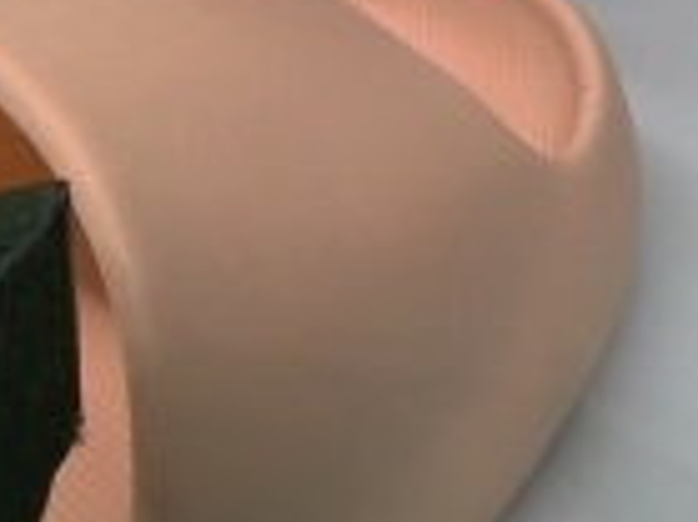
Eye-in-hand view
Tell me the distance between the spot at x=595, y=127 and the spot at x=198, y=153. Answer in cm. roughly 8.1 centimeters
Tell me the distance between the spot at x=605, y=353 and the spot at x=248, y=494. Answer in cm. roughly 9.3 centimeters
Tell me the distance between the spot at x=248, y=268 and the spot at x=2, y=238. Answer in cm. roughly 3.8 centimeters
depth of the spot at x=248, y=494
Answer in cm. Roughly 11.6 centimeters from the viewpoint.
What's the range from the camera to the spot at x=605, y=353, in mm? The spot at x=605, y=353 sits about 191 millimeters away.
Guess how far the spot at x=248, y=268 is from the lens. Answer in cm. 11.7 centimeters.
